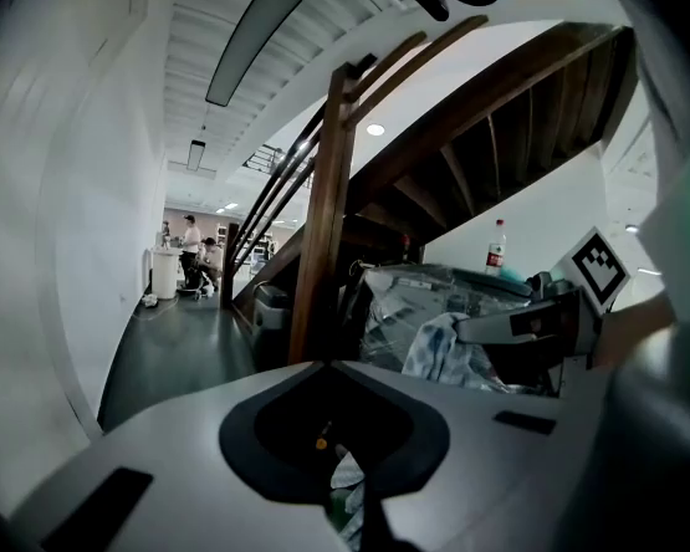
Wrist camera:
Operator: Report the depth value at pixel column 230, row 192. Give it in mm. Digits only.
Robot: 3986
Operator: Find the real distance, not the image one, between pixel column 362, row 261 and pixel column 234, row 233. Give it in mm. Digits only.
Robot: 1803
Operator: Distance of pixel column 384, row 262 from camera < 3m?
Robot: Yes
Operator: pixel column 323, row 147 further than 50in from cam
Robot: No
